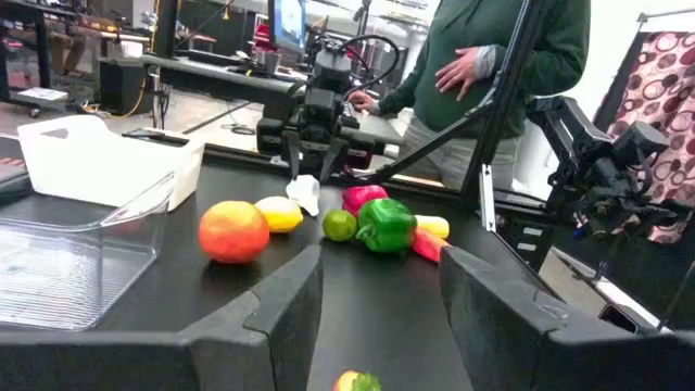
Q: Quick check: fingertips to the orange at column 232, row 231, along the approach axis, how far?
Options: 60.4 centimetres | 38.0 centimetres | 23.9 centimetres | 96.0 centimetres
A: 23.9 centimetres
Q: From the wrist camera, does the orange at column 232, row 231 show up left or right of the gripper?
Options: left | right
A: left
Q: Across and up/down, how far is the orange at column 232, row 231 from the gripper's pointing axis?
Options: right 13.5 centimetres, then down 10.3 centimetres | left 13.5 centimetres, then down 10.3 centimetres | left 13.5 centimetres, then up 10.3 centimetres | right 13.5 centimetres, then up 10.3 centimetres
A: left 13.5 centimetres, then down 10.3 centimetres
